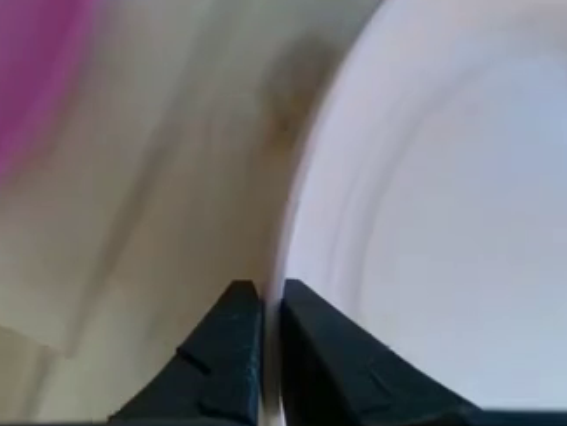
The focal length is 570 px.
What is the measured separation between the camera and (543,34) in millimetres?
163

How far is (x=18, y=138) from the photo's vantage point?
141mm

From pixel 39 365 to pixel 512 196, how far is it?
0.147 meters

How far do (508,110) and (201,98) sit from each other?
0.087 meters

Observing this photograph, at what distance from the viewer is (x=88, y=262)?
0.162 meters

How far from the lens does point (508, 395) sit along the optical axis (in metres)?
0.179

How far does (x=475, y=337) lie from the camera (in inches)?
6.84

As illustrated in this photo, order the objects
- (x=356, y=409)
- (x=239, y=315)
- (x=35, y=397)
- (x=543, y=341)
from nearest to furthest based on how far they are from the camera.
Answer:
(x=356, y=409) < (x=239, y=315) < (x=35, y=397) < (x=543, y=341)

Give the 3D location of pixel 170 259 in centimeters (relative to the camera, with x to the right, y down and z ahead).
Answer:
(-3.4, 1.4, 16.6)

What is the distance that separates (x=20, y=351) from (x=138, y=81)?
0.088 m

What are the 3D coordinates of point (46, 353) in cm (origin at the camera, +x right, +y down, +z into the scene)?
(-7.1, 4.2, 16.1)

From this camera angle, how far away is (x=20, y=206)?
0.157 meters

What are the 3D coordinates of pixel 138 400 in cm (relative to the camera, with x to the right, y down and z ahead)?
(-1.6, 2.1, 6.1)

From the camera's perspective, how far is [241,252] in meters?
0.170

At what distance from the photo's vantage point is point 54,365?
16.1cm

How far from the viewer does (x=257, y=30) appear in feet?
0.553

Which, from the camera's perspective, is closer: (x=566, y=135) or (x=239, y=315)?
(x=239, y=315)

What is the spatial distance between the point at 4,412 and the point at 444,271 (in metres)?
0.135

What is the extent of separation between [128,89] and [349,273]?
0.082 m

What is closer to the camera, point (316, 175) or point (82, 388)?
point (316, 175)

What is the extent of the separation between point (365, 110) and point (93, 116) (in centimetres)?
7.9

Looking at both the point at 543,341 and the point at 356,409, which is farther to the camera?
the point at 543,341

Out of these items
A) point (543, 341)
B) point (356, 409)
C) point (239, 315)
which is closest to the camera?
point (356, 409)
